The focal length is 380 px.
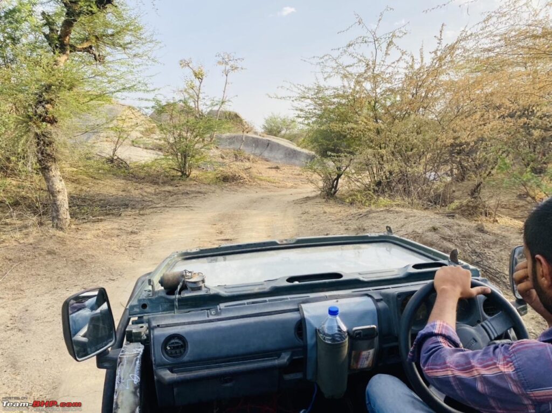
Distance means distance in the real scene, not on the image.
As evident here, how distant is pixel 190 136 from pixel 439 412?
1627 cm

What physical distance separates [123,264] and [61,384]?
3.45m

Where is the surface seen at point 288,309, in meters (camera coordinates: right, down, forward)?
(0.06, 0.50, 1.84)

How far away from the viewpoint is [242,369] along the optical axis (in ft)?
5.69

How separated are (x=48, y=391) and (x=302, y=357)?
281cm

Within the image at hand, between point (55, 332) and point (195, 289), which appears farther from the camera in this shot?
point (55, 332)

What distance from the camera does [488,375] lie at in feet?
3.69

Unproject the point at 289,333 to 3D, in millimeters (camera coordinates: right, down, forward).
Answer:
(62, 596, 1776)

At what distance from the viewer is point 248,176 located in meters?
19.4

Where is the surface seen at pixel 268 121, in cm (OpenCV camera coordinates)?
(-72, -851, 3772)

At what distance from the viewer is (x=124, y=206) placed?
37.8 feet

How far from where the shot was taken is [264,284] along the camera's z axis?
2.03 metres

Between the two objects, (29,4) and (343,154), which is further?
(343,154)

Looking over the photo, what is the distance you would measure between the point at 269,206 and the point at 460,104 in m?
6.33

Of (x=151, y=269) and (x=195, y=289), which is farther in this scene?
(x=151, y=269)

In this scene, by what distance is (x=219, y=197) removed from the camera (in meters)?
14.7

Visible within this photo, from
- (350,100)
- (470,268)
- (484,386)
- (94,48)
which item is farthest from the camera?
(350,100)

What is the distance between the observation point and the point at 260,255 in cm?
266

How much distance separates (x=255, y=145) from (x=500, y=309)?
94.5 feet

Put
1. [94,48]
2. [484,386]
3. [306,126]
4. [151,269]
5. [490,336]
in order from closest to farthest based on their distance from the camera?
[484,386], [490,336], [151,269], [94,48], [306,126]

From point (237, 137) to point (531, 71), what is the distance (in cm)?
2447

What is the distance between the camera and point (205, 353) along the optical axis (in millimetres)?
1689

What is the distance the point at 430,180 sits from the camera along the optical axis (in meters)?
10.2
